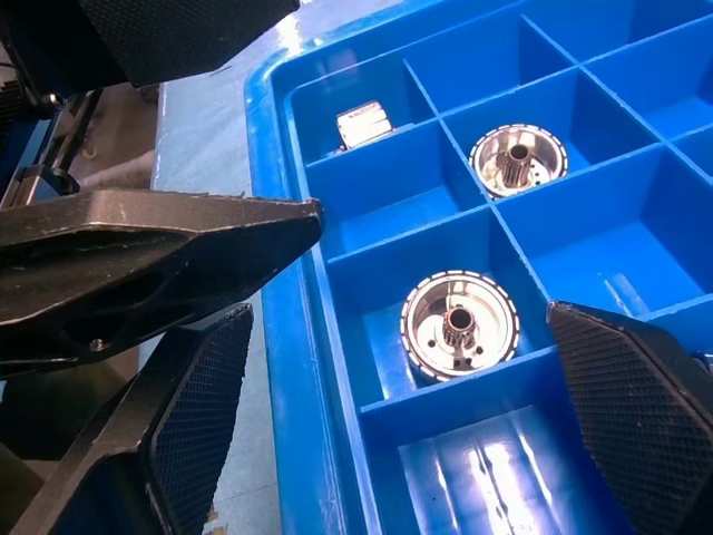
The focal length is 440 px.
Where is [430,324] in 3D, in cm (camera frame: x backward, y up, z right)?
(-14.1, -1.7, 2.6)

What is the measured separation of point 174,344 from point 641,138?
0.508 feet

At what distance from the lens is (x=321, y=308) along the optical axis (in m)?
0.126

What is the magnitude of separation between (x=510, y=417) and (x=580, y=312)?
0.059 metres

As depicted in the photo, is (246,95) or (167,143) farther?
(167,143)

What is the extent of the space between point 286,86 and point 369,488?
0.164m

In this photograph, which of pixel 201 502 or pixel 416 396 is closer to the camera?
pixel 201 502

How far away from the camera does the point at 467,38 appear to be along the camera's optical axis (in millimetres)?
189

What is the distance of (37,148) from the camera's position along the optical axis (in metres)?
0.099

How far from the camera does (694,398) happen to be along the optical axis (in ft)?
0.204

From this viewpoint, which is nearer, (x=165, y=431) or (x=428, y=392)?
(x=165, y=431)

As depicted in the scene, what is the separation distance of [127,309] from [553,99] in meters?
0.170

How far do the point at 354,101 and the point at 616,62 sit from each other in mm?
105

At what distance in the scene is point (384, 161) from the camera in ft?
0.577

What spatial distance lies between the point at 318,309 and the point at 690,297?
12.1 centimetres

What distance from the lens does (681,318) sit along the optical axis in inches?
4.31

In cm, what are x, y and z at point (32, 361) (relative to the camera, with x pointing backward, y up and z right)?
(-6.8, -1.4, -4.9)

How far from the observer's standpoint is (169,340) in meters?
0.078

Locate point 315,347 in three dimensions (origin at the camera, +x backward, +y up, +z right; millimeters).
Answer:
(-111, -19, -8)

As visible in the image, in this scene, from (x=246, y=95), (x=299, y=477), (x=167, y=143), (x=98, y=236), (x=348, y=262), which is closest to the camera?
(x=98, y=236)

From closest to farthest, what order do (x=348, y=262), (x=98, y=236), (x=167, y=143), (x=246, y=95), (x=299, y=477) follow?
(x=98, y=236)
(x=299, y=477)
(x=348, y=262)
(x=246, y=95)
(x=167, y=143)

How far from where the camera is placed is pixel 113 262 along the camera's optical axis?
0.206 feet

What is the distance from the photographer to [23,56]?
8.9cm
